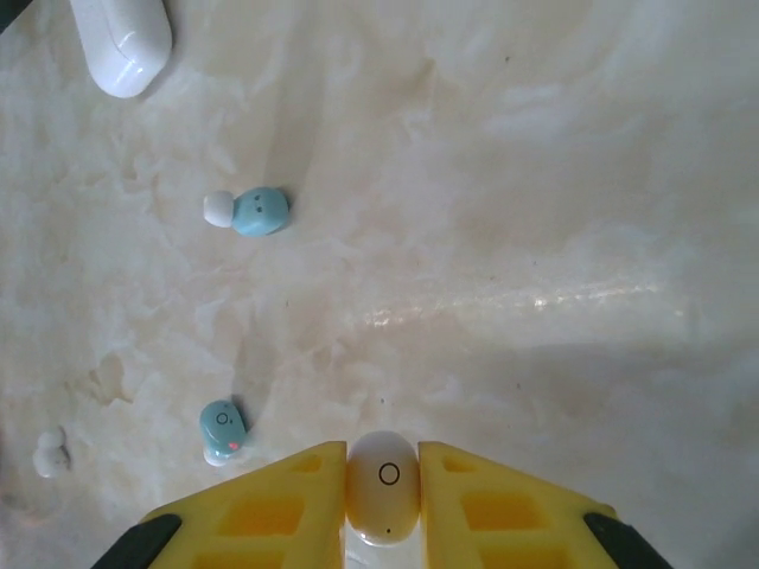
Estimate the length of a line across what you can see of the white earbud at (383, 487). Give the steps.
Physical size: about 2.1 cm
Opposite edges: (383, 432), (383, 545)
Size in the image = 545 - 432 = 113 px
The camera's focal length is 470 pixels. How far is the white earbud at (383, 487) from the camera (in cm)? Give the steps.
Depth = focal length * physical size / size in the image = 470 * 2.1 / 113 = 8.7 cm
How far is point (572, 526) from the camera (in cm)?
6.0
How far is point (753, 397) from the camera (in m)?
0.09
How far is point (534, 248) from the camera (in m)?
0.12
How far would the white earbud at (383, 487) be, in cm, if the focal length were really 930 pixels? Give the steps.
Depth = focal length * physical size / size in the image = 930 * 2.1 / 113 = 17.3 cm
